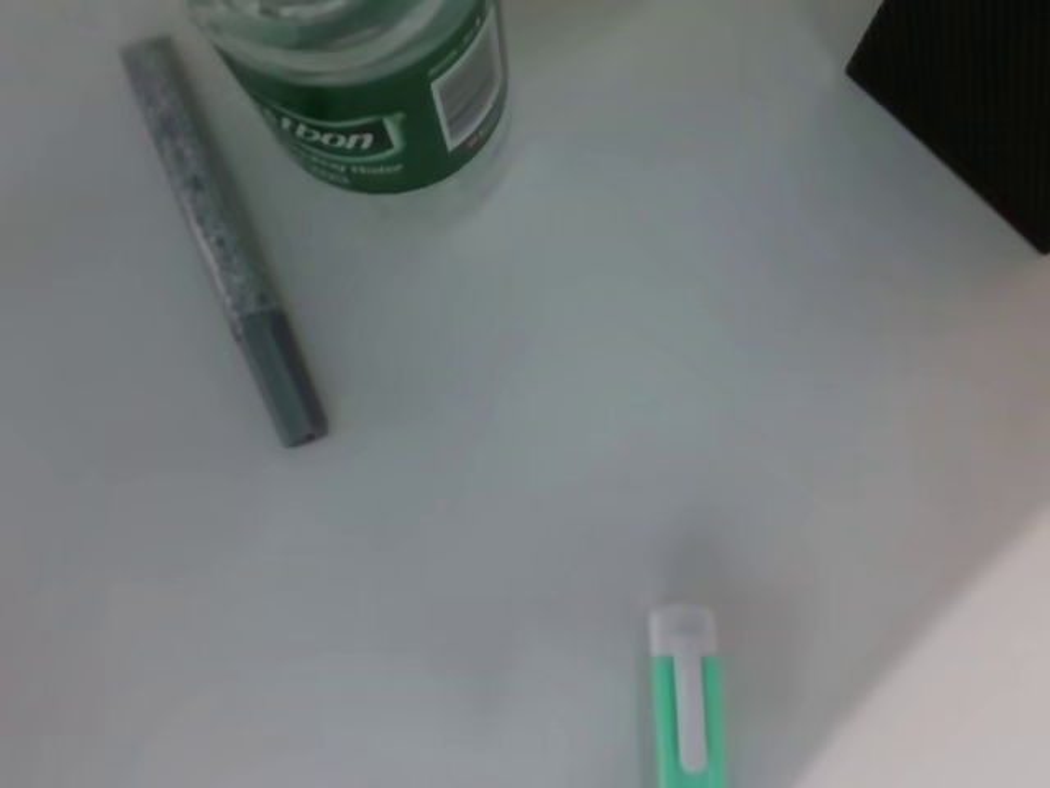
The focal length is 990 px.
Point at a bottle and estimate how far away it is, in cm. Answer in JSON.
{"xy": [381, 91], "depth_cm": 18.0}
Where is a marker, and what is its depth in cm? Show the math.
Position in the image: (260, 327)
Endpoints: (141, 43), (309, 442)
Span in the image = √((309 − 141)² + (442 − 43)²) = 433 px
Real span ≈ 11.1 cm
Distance from the camera = focal length × real span / span in the image = 990 × 11.1 / 433 = 25.4 cm
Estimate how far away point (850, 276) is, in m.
0.248
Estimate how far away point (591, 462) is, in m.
0.242
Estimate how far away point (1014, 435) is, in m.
0.241
